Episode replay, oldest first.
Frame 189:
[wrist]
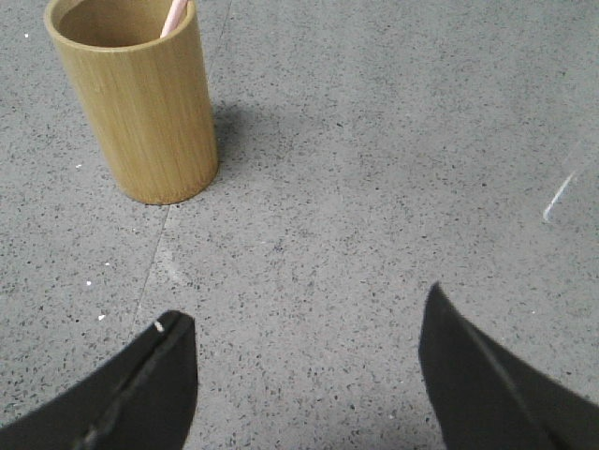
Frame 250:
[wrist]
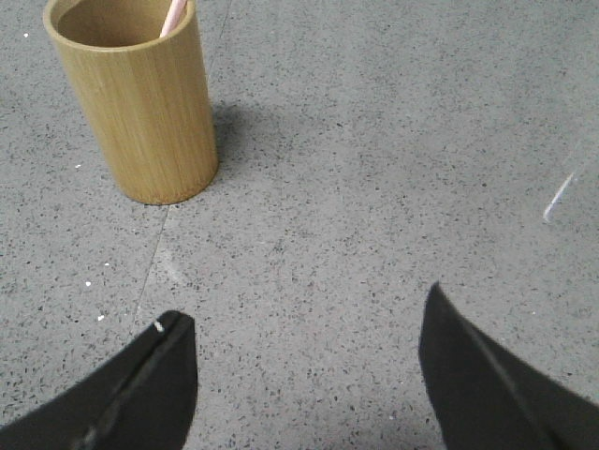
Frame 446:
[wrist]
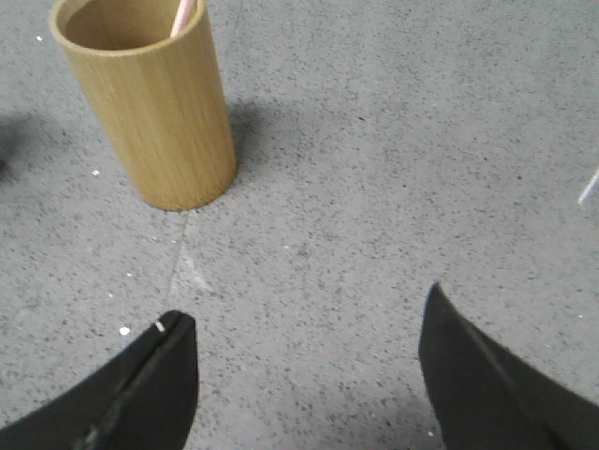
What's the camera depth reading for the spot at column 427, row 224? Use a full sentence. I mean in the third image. The distance from the camera to the spot at column 427, row 224 is 31.7 cm.
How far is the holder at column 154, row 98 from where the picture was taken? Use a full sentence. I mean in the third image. The image puts the holder at column 154, row 98 at a depth of 24.8 cm.
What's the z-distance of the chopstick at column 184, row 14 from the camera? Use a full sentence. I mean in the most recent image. The image puts the chopstick at column 184, row 14 at a depth of 25.6 cm.
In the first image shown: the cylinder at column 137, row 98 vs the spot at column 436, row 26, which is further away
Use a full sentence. From the camera's viewpoint, the farther of the cylinder at column 137, row 98 and the spot at column 436, row 26 is the spot at column 436, row 26.
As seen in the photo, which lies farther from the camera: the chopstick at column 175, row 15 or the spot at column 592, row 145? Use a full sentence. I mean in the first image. Of the chopstick at column 175, row 15 and the spot at column 592, row 145, the one with the larger depth is the spot at column 592, row 145.
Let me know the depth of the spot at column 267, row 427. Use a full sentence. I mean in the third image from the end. The estimated depth of the spot at column 267, row 427 from the camera is 25.4 cm.
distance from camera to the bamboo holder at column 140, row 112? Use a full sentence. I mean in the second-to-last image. From where the picture was taken, the bamboo holder at column 140, row 112 is about 27.0 cm away.
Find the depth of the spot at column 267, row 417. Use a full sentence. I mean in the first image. The spot at column 267, row 417 appears at a camera distance of 25.7 cm.
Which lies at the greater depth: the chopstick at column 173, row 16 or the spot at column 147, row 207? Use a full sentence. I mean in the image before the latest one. Comparing how far the chopstick at column 173, row 16 and the spot at column 147, row 207 are from the camera, the farther is the spot at column 147, row 207.
